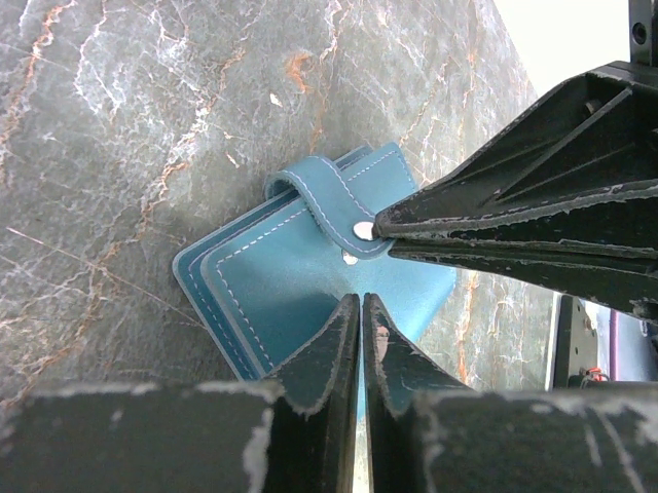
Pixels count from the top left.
How far away from the viewer does the point at <187, 91> sit?
Answer:
About 139 millimetres.
Given the point at <367, 173> and the point at <211, 241>, return the one farther from the camera.
Answer:
The point at <367, 173>.
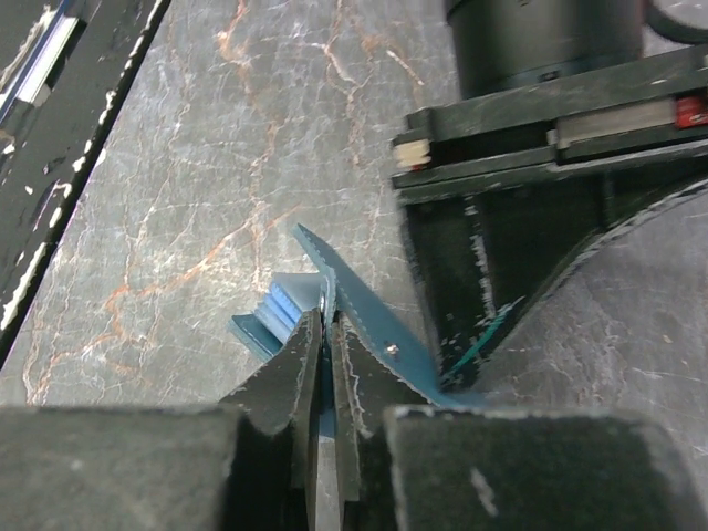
How far away from the viewer does the point at <280, 133> sit?
Answer:
About 266 millimetres.
Given the point at <59, 49> and the point at <694, 270>, return the one farther from the camera.
Answer:
The point at <59, 49>.
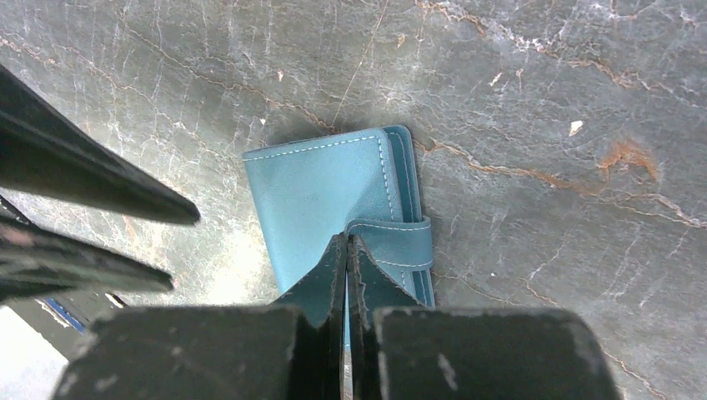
How far away from the viewer does the point at <108, 268> sit?
Answer:
About 108 millimetres.
Given the point at <590, 198> and the point at <176, 63>, return the one farther from the camera.
Answer:
The point at <176, 63>.
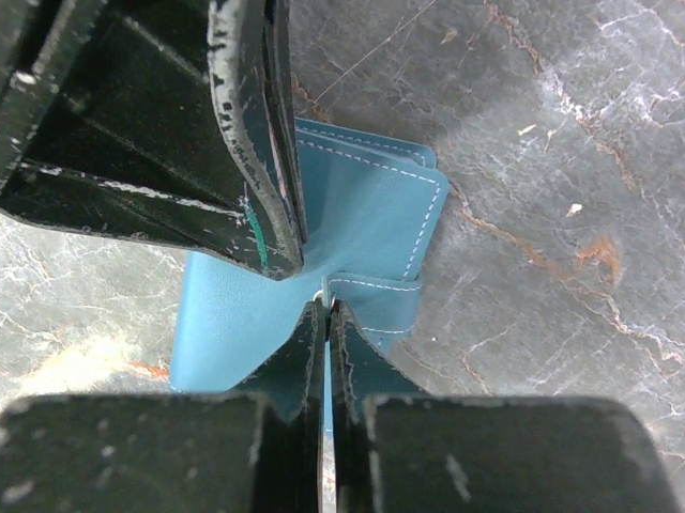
How far away from the viewer does the point at <595, 425> sit?
Answer:
About 32 millimetres.
